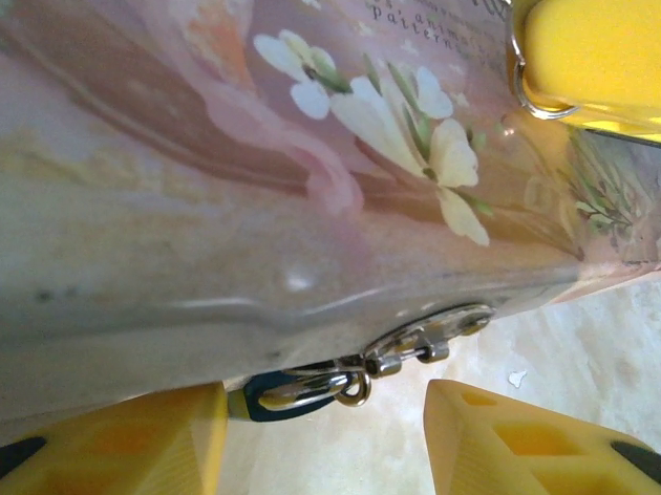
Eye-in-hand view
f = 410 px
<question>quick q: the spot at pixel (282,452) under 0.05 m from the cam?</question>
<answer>nope</answer>
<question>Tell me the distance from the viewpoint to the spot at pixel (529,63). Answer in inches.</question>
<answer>3.0 in</answer>
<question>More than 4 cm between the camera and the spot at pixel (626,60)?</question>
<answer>yep</answer>
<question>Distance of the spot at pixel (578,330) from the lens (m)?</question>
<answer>0.242 m</answer>
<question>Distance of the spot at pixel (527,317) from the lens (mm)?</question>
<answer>216 mm</answer>
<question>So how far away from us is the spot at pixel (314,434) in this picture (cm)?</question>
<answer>12.2 cm</answer>
